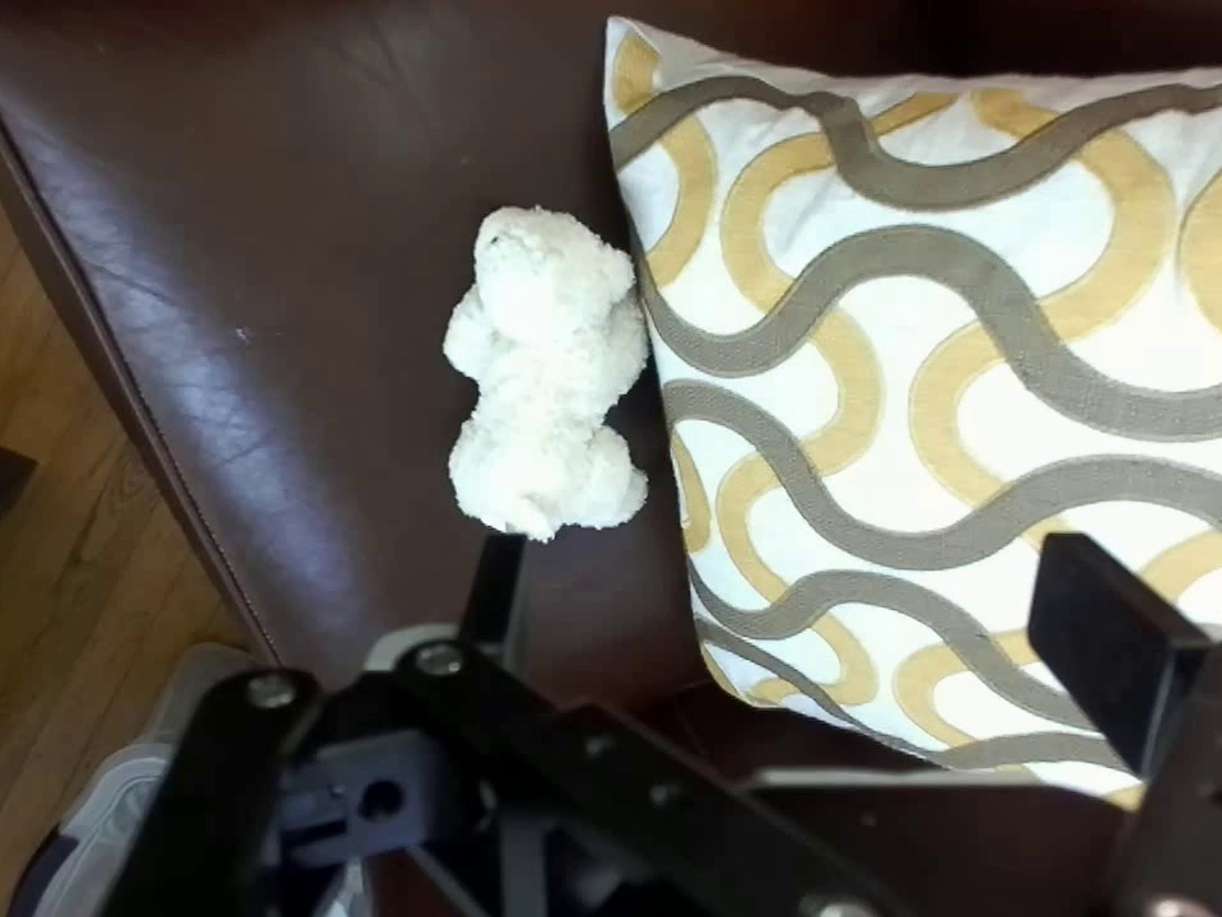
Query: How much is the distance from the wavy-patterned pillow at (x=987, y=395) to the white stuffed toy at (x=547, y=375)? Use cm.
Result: 20.3 centimetres.
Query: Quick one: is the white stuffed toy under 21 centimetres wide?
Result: Yes.
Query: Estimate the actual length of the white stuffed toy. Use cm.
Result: 16.5 centimetres.
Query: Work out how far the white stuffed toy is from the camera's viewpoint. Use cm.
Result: 46.7 centimetres.
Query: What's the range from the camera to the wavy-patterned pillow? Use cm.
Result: 39.0 centimetres.
